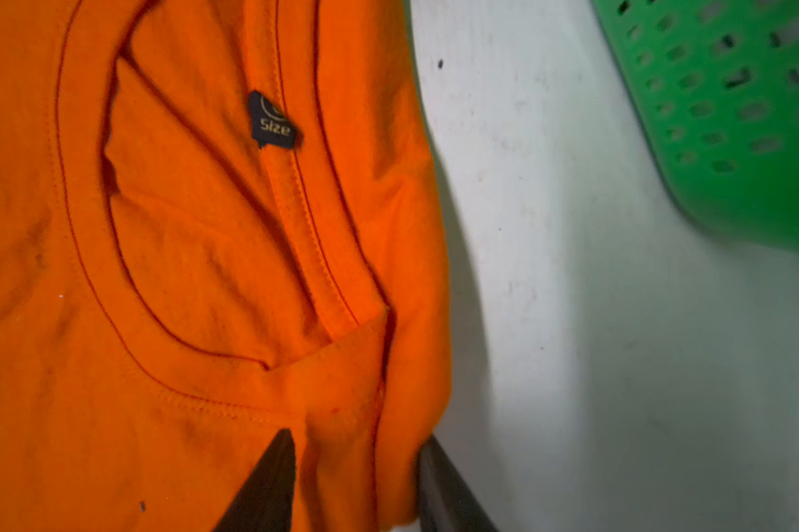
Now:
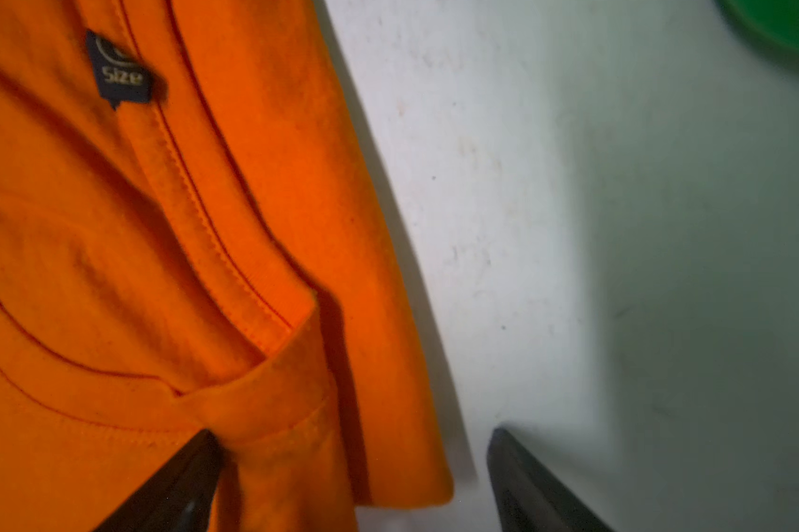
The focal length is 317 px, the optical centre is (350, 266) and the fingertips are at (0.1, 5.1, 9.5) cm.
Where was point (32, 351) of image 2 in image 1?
[152, 327]
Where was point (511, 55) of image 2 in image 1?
[564, 150]
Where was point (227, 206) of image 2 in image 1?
[334, 232]
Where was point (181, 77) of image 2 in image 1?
[315, 133]
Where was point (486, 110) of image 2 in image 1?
[543, 185]
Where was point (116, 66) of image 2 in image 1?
[272, 119]
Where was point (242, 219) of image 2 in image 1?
[344, 243]
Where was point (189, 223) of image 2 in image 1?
[304, 240]
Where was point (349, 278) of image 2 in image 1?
[413, 299]
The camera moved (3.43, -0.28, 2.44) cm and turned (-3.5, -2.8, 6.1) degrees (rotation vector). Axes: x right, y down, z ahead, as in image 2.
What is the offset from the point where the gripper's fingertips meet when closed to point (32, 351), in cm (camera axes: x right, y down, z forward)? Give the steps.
Match in image 1: (152, 327)
Lens distortion: small
Corrected for the turn = (152, 327) rotated by (3.5, 2.8, -6.1) degrees = (181, 325)
Disparity in x = 181 - 32 = 149 px
Pixels from centre = 181 - 350 = -169 px
Depth = (focal length * move right - pixels from centre * move ahead) / disparity = (317 * 3.43 - (-169) * 2.44) / 149 = (1087.31 - (-412.36)) / 149 = 1499.67 / 149 = 10.1 cm
Right of the camera: about -10.2 cm
Down from the camera: about 2.5 cm
Offset = (right, down, depth) - fingertips = (-10.2, 2.5, 10.1) - (0.1, 5.1, 9.5) = (-10.3, -2.6, 0.6) cm
If I closed now, would that point be between the fingertips? no
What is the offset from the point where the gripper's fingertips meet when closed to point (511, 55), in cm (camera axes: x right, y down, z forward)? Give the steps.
Match in image 1: (564, 150)
Lens distortion: small
Corrected for the turn = (564, 150) rotated by (3.5, 2.8, -6.1) degrees = (578, 98)
Disparity in x = 578 - 511 = 67 px
Pixels from centre = 578 - 350 = 228 px
Depth = (focal length * move right - pixels from centre * move ahead) / disparity = (317 * 3.43 - 228 * 2.44) / 67 = (1087.31 - 556.32) / 67 = 530.99 / 67 = 7.9 cm
Right of the camera: about 4.0 cm
Down from the camera: about -5.0 cm
Offset = (right, down, depth) - fingertips = (4.0, -5.0, 7.9) - (0.1, 5.1, 9.5) = (3.9, -10.1, -1.6) cm
If I closed now, would that point be between the fingertips? no
